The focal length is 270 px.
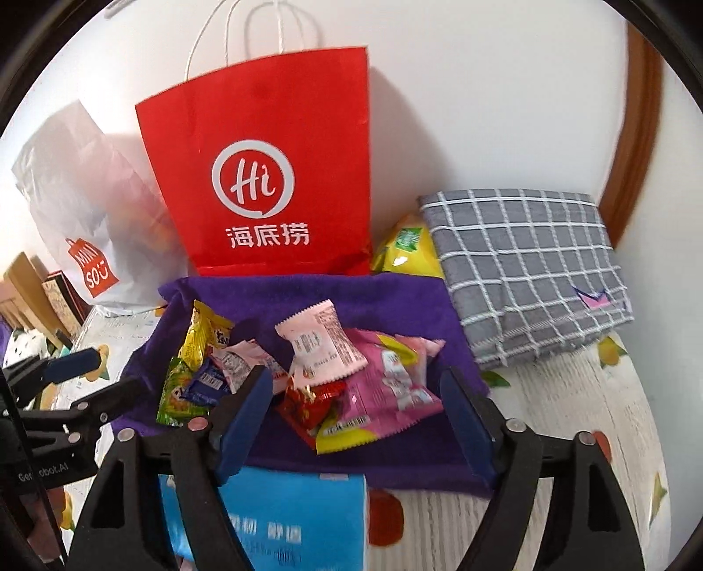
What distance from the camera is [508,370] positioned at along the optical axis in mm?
249

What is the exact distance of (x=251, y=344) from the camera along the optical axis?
25.9 cm

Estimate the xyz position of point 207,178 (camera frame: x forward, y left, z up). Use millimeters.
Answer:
(215, 146, 118)

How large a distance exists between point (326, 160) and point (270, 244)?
11.2cm

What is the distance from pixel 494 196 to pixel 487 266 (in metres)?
0.113

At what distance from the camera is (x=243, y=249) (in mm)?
286

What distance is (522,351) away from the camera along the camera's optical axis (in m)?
0.232

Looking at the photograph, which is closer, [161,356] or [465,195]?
[161,356]

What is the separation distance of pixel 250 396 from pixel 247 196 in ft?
0.689

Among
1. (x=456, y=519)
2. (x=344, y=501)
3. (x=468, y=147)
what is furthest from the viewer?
(x=468, y=147)

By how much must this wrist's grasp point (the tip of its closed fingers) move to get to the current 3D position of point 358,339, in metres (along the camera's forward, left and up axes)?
(0.088, 0.000, 0.004)

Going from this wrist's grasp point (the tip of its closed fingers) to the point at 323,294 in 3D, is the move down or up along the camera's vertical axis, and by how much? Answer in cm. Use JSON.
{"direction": "up", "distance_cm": 4.2}

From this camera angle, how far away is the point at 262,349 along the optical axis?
0.834 feet

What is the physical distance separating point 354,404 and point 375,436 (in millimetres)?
35

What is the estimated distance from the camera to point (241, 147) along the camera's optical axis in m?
0.196

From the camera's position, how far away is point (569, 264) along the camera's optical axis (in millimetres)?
299

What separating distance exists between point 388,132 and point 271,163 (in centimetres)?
16.7

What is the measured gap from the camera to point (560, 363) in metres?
0.249

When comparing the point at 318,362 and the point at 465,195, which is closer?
the point at 318,362

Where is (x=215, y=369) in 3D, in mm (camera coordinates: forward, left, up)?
(219, 130, -64)

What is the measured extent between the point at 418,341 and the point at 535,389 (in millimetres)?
145

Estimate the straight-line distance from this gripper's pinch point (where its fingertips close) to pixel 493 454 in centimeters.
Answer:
7.8

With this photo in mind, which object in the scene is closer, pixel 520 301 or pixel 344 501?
pixel 344 501

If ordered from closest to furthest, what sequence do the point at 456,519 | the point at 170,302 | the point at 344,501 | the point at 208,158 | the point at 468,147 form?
the point at 344,501 → the point at 456,519 → the point at 208,158 → the point at 170,302 → the point at 468,147

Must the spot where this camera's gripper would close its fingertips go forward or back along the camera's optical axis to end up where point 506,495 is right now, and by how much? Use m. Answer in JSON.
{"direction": "back", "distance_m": 0.085}

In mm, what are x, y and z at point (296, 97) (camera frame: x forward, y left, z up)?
(170, 49, 163)

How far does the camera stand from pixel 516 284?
11.01 inches
